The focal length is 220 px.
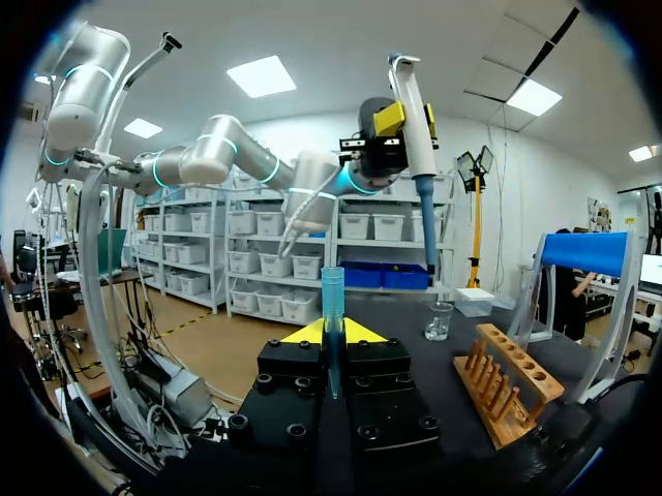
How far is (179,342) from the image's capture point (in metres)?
1.43

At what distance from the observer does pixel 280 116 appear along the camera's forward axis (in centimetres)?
264.7

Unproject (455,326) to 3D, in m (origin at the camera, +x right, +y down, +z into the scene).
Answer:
(0.338, 0.237, 0.516)

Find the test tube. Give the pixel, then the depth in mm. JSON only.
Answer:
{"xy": [331, 311], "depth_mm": 103}

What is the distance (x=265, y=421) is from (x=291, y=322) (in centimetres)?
219.4

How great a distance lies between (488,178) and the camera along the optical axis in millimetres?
2132

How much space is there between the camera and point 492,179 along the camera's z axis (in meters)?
2.12

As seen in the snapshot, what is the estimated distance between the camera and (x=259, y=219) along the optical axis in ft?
7.09

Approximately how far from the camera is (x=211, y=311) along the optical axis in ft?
7.44

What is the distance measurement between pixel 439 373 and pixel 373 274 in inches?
61.96

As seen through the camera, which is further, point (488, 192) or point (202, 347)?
point (488, 192)

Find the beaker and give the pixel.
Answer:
(440, 323)

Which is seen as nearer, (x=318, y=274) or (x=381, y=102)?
(x=381, y=102)

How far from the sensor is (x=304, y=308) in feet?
6.64

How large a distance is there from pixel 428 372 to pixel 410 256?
2200 mm

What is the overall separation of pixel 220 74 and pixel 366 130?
2.49 m

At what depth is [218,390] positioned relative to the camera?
1.00m

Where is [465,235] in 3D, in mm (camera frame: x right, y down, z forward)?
(1530, -78, 2239)

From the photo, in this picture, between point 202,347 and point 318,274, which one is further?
point 318,274
